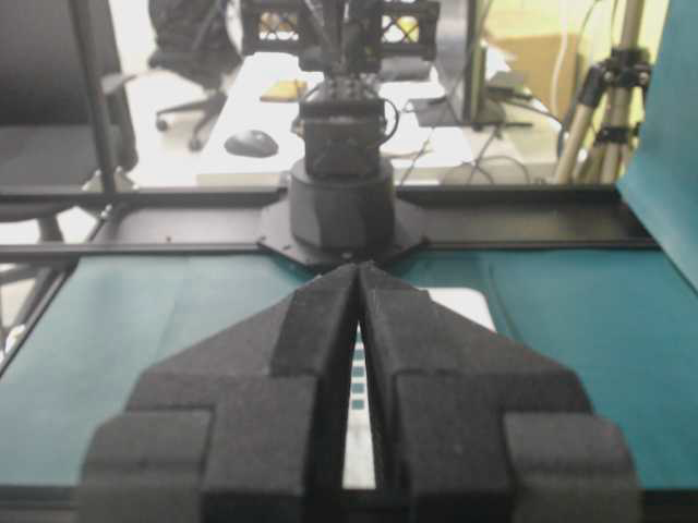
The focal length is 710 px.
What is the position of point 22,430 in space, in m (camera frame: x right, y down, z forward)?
(-0.255, 0.126, 0.560)

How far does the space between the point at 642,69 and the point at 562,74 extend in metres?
1.019

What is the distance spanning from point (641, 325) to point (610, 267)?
4.50 inches

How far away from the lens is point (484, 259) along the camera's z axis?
0.802 meters

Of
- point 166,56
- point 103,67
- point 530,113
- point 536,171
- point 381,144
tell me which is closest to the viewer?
point 381,144

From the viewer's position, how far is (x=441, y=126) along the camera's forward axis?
1.314 m

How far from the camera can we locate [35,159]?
176.8 centimetres

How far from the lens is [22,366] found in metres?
0.633

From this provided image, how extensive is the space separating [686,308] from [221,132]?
0.881 metres

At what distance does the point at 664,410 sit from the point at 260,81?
1.252 m

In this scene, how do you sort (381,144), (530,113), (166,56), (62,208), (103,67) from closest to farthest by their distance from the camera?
(381,144), (62,208), (530,113), (103,67), (166,56)

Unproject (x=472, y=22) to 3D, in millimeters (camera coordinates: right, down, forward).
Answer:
(211, -411, 1167)

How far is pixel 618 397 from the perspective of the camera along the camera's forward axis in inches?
23.42

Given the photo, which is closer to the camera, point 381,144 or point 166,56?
point 381,144

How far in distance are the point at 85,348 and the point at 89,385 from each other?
59 mm

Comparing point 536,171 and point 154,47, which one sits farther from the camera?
point 154,47

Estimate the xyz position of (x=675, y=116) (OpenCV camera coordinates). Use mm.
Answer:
(372, -175, 796)

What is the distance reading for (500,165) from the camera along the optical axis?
1165 millimetres

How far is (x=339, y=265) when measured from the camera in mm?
758

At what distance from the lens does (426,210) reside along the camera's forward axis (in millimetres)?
915

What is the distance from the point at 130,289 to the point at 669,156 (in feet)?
2.047

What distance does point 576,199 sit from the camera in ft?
3.075

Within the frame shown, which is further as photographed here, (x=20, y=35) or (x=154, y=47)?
(x=154, y=47)
